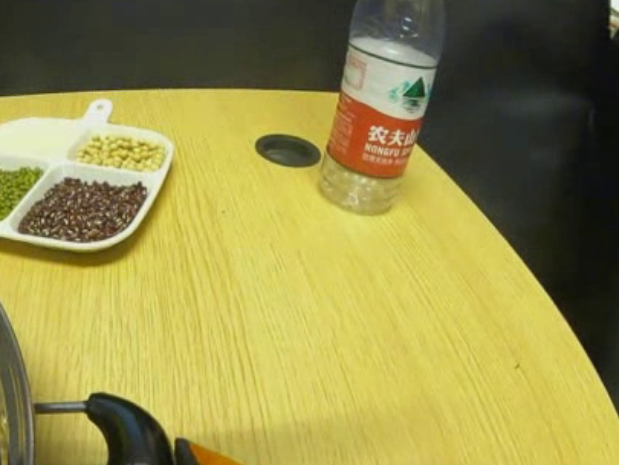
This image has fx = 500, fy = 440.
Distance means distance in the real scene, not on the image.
Question: Measure the straight-line distance from the point at (22,113) to the point at (460,217).
Answer: 16.6 inches

Question: Which sits closer to the camera, the point at (460,217) or the point at (100,87), in this frame?
Answer: The point at (460,217)

Question: Depth difference? the point at (22,113) vs. the point at (84,459).
Answer: 9.5 inches

Question: Compared with the point at (281,346), is the point at (213,185) farther from the camera?
Answer: Yes

Question: At what distance from the camera does the point at (81,341) appear?
Answer: 8.8 inches

Question: Tell me how far it is between the point at (81,341) and the point at (100,87).
Answer: 15.3 inches

